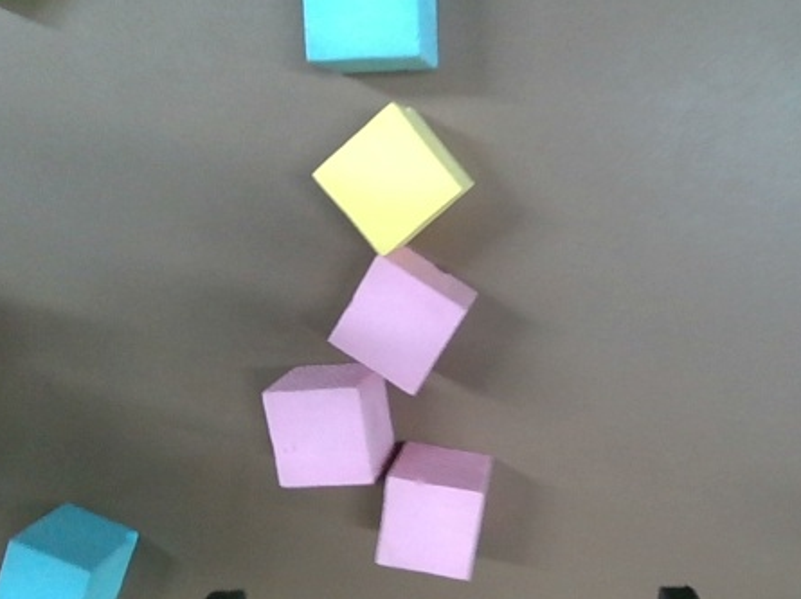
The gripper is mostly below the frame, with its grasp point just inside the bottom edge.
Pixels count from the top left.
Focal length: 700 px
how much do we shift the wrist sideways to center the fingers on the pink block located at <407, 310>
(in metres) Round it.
Left: 0.04 metres
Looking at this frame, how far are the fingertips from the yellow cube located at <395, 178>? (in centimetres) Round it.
About 26 centimetres
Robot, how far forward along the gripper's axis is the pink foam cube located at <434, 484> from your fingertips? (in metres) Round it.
About 0.26 metres
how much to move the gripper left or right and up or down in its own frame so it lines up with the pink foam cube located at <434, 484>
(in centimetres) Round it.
Left: 3 centimetres, then down: 6 centimetres
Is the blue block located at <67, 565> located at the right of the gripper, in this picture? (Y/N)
N
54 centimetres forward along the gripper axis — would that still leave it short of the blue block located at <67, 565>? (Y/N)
N
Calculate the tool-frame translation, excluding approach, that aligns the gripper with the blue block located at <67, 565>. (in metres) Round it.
Left: 0.28 metres, then down: 0.12 metres
